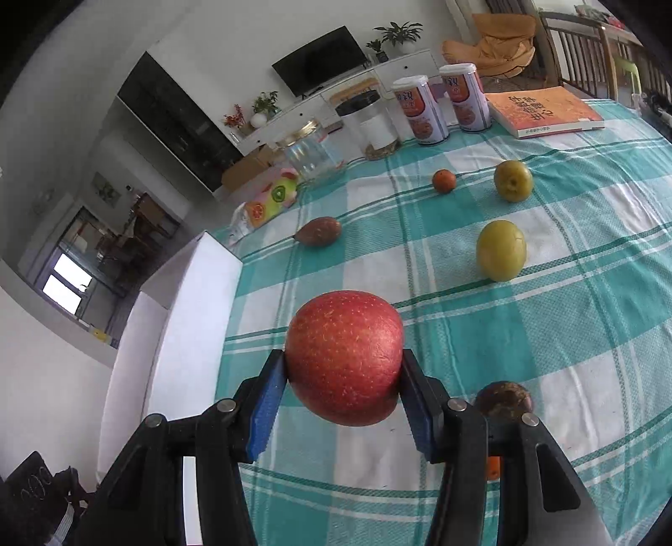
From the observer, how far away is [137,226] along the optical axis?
3.04 metres

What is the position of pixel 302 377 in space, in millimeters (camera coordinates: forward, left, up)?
(101, 15, -36)

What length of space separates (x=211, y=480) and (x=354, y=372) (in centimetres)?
6.5

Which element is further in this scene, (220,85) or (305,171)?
(220,85)

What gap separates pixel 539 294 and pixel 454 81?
1.122 ft

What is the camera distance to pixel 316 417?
227mm

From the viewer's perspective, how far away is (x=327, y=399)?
97 mm

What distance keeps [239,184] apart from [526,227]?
2956 millimetres

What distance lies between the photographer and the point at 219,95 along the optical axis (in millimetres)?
2078

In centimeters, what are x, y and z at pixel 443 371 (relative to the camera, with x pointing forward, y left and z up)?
(19.3, -8.5, -6.7)

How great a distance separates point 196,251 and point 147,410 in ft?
0.82

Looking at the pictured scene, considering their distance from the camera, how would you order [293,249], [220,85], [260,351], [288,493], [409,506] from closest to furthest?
[409,506]
[288,493]
[260,351]
[293,249]
[220,85]

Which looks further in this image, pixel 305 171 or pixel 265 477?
pixel 305 171

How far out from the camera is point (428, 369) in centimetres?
20.0

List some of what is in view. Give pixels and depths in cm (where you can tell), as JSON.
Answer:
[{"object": "orange book", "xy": [546, 111]}, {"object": "red apple", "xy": [345, 357], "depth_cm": 9.6}, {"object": "small orange fruit", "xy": [444, 181], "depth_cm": 28.4}]

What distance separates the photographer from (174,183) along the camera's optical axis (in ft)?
11.41

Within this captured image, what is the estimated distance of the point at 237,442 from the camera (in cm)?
6.3

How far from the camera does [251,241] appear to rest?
1.614 feet
